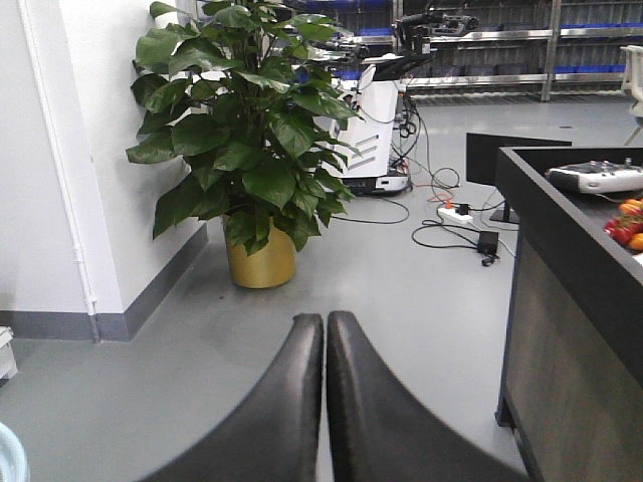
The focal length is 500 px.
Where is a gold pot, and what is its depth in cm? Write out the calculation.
Pixel: (262, 259)
Opposite edges: (229, 262), (296, 253)
Apparent size = sqrt((296 - 229)^2 + (262 - 253)^2) = 68 px
Actual size: about 28.2 cm
Distance from the camera = focal length * actual size / apparent size = 500 * 28.2 / 68 = 207.4 cm
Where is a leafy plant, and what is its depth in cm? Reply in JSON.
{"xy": [252, 132], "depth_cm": 183.1}
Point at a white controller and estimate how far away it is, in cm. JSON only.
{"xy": [602, 178], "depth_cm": 98.1}
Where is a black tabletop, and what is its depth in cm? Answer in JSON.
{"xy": [563, 201], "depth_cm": 84.6}
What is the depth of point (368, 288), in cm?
207.5
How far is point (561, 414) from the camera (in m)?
0.933
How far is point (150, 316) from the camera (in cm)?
193.6
